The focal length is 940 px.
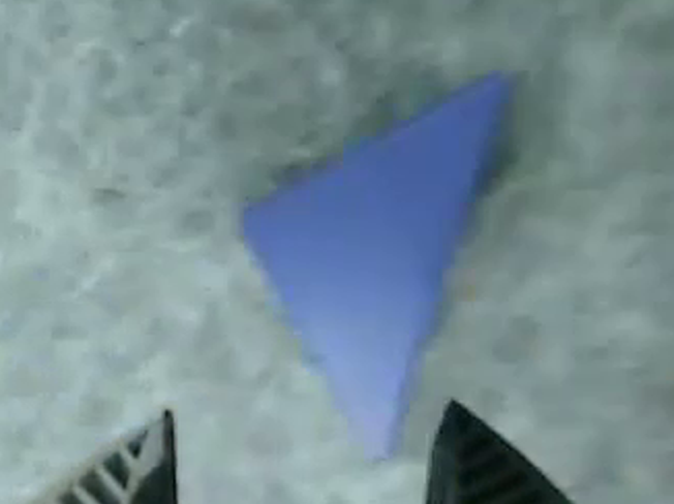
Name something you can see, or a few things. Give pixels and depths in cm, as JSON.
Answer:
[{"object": "dark blue triangle", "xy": [381, 242], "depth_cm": 14.5}]

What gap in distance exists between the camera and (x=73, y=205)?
0.496 ft

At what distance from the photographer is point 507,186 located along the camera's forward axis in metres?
0.147

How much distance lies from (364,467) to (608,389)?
42 mm

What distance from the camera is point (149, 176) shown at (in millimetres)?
151

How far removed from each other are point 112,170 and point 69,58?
0.060ft

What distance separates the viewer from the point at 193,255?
0.153 m

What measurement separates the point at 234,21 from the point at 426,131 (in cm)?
3.4

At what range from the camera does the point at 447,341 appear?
152 mm

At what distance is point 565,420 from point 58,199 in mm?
90

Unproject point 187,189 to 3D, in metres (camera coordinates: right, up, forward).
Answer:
(-0.024, 0.010, 0.151)

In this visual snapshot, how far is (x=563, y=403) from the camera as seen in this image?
0.155 metres

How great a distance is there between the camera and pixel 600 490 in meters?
0.160

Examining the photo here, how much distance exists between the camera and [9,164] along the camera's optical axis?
0.490 feet

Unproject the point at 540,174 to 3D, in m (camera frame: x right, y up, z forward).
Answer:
(0.030, 0.011, 0.145)
